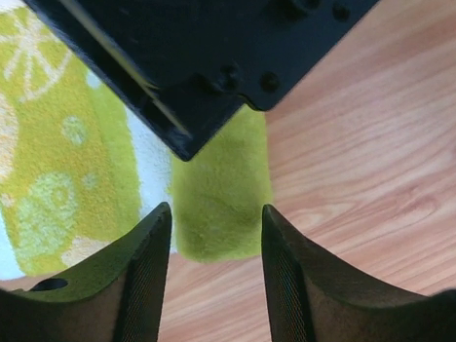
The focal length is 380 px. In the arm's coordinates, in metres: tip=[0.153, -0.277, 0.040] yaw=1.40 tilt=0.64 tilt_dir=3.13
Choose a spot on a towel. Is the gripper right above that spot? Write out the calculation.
Towel: pixel (44, 169)
Going straight down, the gripper lands at: (219, 206)
Gap right in the picture ≈ -0.087 m
Gap up in the picture ≈ 0.010 m
Picture right, in the arm's axes = (cos(yaw), sin(yaw)) = (cos(1.40), sin(1.40)) = (0.170, 0.985)
Picture up, in the arm's axes = (-sin(yaw), cos(yaw)) = (-0.985, 0.170)
Move = gap right × picture right + gap up × picture up = -0.087 × (0.170, 0.985) + 0.010 × (-0.985, 0.170) = (-0.025, -0.084) m
Target = tip + move = (0.153, -0.277) + (-0.025, -0.084) = (0.128, -0.361) m
Distance to move = √((-0.025)² + (-0.084)²) = 0.088 m
Lined up (within 0.02 m)? 0.088 ≥ 0.02, so no
